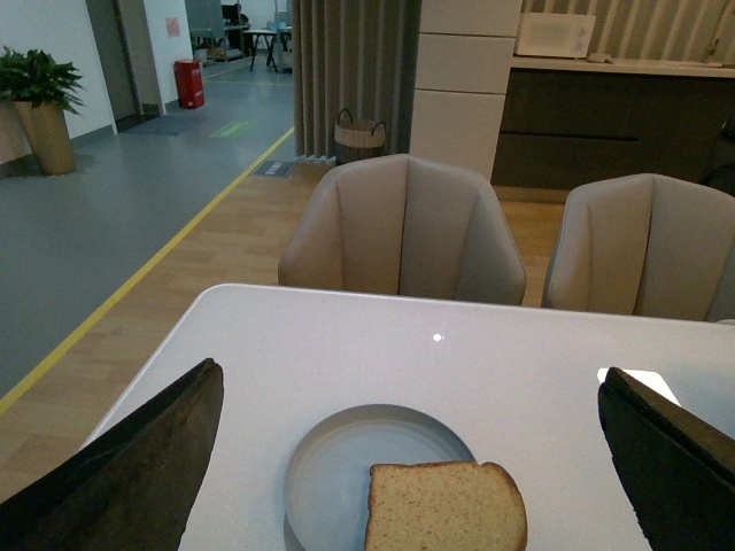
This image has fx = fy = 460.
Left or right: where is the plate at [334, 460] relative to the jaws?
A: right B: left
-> B: left
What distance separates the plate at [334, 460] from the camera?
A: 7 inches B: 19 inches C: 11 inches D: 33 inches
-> B: 19 inches
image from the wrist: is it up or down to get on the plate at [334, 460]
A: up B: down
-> B: down
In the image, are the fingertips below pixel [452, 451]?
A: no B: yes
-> A: no
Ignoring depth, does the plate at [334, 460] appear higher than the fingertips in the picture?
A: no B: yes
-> A: no
